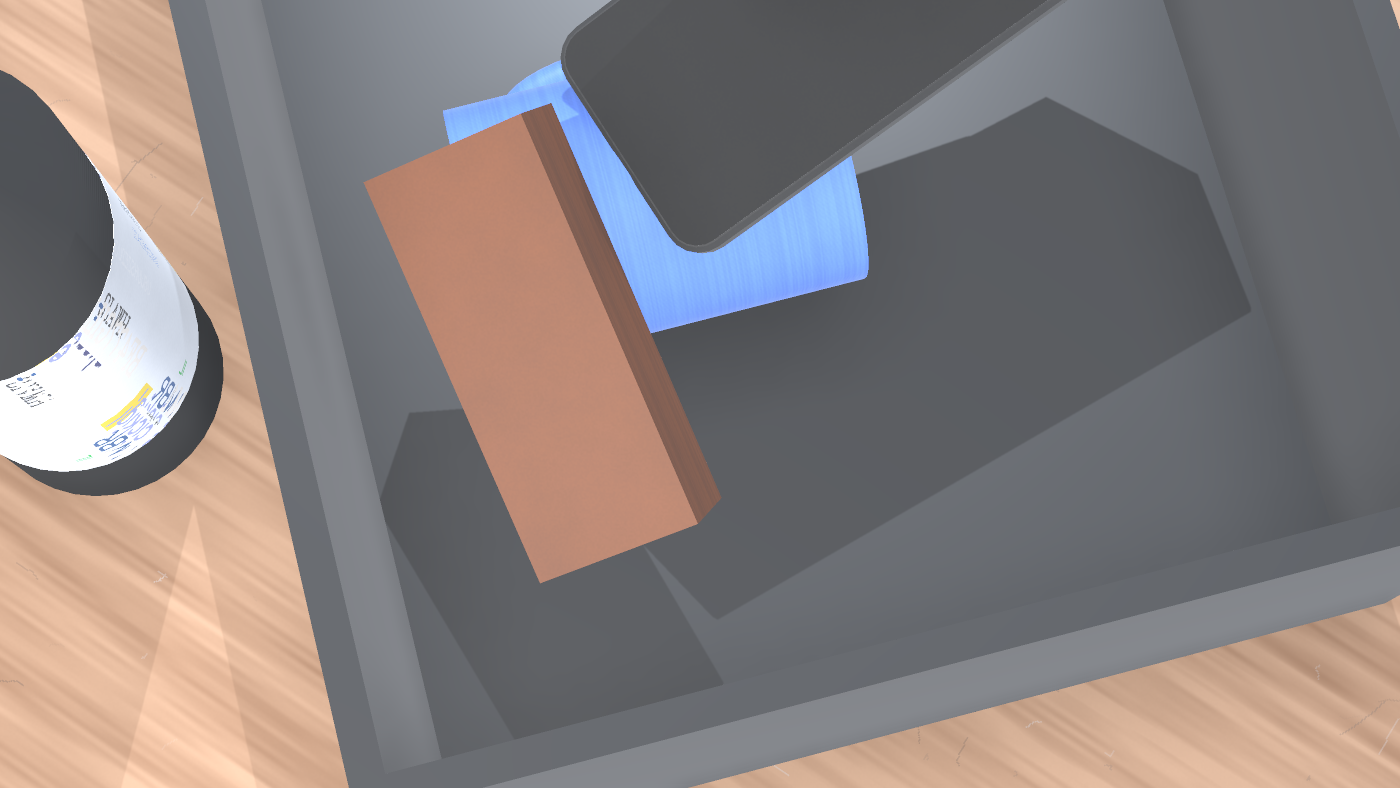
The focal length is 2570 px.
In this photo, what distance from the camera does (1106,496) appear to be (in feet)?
2.603

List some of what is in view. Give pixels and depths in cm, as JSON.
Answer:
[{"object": "block", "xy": [545, 343], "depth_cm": 69.7}]

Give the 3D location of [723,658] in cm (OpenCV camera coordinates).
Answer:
(0.7, 8.1, 78.3)

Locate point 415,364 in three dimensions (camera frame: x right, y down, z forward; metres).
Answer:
(-0.089, -0.009, 0.804)

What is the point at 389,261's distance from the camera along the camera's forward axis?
81.2 centimetres

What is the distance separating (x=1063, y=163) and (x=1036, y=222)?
0.85 inches

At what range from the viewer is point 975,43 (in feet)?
2.291

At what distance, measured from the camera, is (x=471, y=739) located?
778mm

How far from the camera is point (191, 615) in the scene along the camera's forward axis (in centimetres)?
79.0

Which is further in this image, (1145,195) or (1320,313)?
(1145,195)

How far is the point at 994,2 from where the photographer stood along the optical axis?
2.285 feet

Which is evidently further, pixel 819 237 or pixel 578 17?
pixel 578 17

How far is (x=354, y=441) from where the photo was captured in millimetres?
758

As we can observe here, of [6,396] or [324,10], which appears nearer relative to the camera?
[6,396]

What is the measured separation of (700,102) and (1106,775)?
0.784 ft

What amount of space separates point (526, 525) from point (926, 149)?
0.198 meters

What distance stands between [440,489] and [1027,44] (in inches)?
9.28

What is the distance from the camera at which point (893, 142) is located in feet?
2.688
